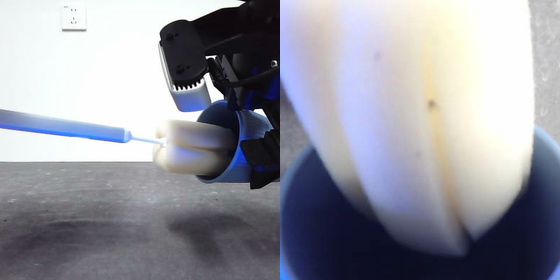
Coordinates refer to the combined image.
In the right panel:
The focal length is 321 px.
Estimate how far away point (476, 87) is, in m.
0.065
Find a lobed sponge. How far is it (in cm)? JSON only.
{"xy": [413, 121], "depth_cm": 6.5}
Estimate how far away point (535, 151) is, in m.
0.091
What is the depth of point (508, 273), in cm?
12.6
